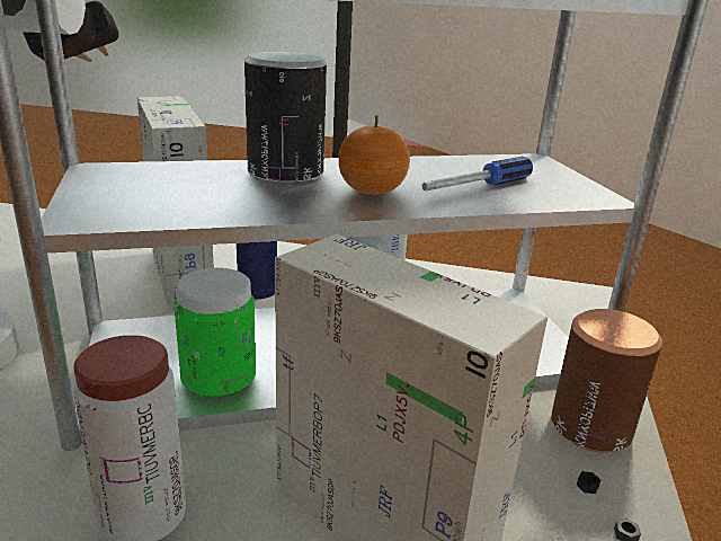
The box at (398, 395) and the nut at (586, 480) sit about 0.248 metres from each other.
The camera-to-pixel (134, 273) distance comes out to 0.828 metres.
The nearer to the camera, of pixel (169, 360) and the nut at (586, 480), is the nut at (586, 480).
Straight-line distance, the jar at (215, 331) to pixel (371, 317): 0.221 metres.
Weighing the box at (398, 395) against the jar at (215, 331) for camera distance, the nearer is the box.
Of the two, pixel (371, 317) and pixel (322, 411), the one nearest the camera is pixel (371, 317).
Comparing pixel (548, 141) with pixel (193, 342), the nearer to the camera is pixel (193, 342).
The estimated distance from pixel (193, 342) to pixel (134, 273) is 0.322 metres.
